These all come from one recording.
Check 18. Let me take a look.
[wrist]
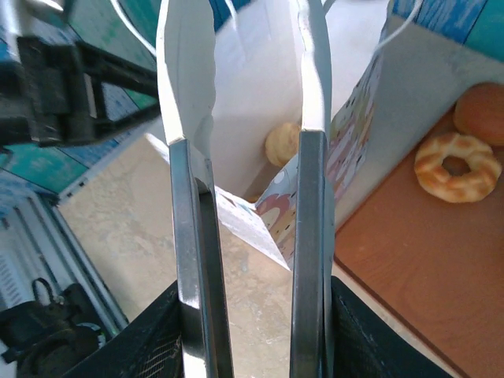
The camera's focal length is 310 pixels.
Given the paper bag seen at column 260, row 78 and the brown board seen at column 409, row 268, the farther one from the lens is the brown board.
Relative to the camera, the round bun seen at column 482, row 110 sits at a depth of 42.8 centimetres.
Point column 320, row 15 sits 10.0 centimetres from the camera.
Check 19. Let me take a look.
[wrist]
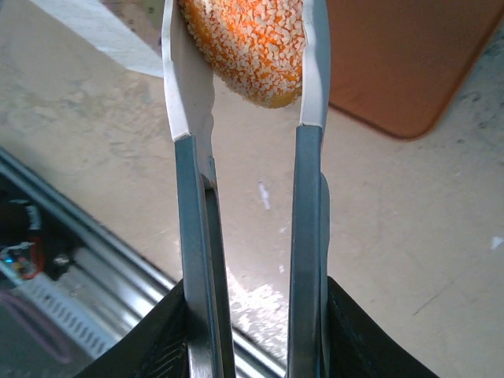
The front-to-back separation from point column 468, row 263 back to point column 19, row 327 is 13.6 centimetres.
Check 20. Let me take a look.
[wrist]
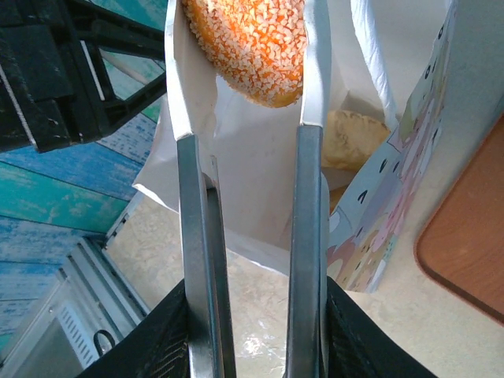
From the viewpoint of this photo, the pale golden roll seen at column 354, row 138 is 30.8 centimetres away.
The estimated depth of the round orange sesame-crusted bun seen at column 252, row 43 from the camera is 11.2 centimetres.
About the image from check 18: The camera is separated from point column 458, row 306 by 37.7 centimetres.
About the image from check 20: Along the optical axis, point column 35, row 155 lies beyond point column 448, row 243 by 11.6 centimetres.
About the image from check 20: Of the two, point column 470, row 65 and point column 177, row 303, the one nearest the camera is point column 177, row 303.
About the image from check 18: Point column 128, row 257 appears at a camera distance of 49.9 centimetres.
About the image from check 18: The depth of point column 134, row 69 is 22.2 centimetres.
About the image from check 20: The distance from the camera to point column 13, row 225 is 47.5 centimetres.
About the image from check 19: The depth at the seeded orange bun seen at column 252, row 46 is 11.5 centimetres.
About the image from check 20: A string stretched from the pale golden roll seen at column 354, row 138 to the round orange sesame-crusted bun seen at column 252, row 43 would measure 22.1 centimetres.
